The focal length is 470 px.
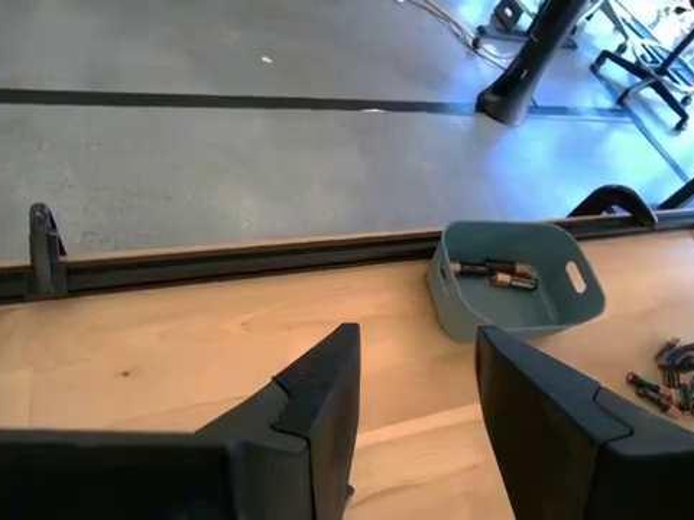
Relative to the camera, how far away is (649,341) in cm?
48.6

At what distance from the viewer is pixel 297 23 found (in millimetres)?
2221

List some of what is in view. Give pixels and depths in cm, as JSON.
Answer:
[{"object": "grey dish", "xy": [513, 278], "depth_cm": 47.0}]

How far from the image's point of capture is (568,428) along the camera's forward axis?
0.062m

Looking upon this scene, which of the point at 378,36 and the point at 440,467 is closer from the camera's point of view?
the point at 440,467

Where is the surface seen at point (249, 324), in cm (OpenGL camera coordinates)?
(-7.8, -5.2, -37.7)

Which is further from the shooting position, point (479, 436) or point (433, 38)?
point (433, 38)

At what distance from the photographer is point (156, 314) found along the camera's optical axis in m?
0.361

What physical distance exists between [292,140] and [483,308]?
1.443 m

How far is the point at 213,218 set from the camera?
1.460 meters

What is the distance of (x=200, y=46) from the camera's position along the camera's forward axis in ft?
6.300

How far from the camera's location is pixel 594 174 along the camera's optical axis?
223.7 centimetres

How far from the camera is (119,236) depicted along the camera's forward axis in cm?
133.4

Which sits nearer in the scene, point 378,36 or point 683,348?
point 683,348

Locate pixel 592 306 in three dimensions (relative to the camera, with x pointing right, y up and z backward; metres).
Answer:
(0.227, -0.043, -0.423)

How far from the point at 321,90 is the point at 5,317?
1.830 meters

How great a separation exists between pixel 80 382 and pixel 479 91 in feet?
7.812

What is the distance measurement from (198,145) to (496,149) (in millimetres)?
1289
